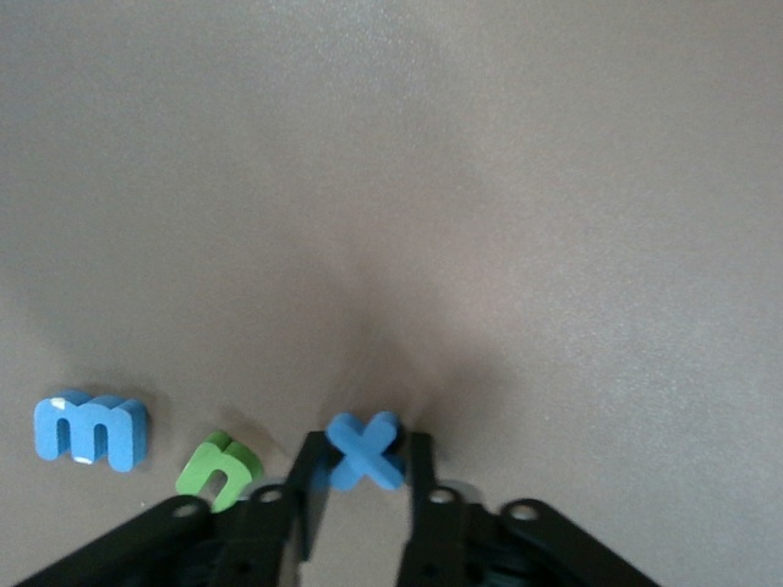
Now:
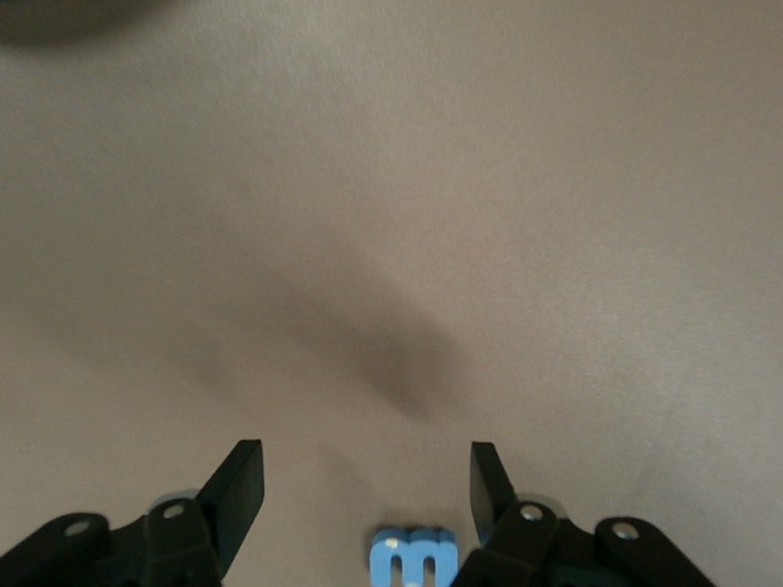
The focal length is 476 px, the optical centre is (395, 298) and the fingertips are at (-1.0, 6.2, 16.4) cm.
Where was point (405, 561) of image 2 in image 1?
[73, 426]
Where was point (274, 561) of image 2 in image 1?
out of view
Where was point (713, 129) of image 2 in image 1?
out of view
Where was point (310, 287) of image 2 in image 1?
out of view
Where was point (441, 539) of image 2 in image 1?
[115, 406]
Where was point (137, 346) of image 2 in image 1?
out of view
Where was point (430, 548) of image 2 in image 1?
[101, 414]
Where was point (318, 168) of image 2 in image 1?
out of view
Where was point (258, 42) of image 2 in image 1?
out of view
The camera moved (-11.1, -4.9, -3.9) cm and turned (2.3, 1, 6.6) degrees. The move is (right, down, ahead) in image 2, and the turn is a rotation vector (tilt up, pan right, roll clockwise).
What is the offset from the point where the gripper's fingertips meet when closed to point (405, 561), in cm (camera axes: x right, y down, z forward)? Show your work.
Match in image 1: (73, 426)
Lens distortion: small
Corrected for the turn = (73, 426) rotated by (-2.3, -1, -6.6) degrees = (75, 486)
Shift in x = 75 − 405 = -330 px
Pixels from centre = 75 − 395 = -320 px
Depth = (focal length × move right − pixels from centre × move ahead) ÷ shift = (476 × (-11.1) − (-320) × (-3.9)) ÷ (-330) = (-5283.6 − 1248) ÷ (-330) = -6531.6 ÷ (-330) = 19.8 cm
Right of the camera = (x − centre x) × depth ÷ focal length = (405 − 395) × 19.8 ÷ 476 = 0.4 cm
Down from the camera = (y − centre y) × depth ÷ focal length = (561 − 298) × 19.8 ÷ 476 = 10.9 cm
From the fingertips = (right, down, depth) − fingertips = (0.4, 10.9, 19.8) − (-1.0, 6.2, 16.4) = (1.4, 4.7, 3.4) cm
Between the fingers? no
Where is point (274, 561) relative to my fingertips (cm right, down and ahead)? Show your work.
Match in image 1: out of view, so can't triangulate
Estimated depth ≈ 20.7 cm
Right of the camera ≈ -5.3 cm
Down from the camera ≈ 11.6 cm
From the fingertips = (right, down, depth) − fingertips = (-5.3, 11.6, 20.7) − (-1.0, 6.2, 16.4) = (-4.3, 5.4, 4.3) cm
Between the fingers? no
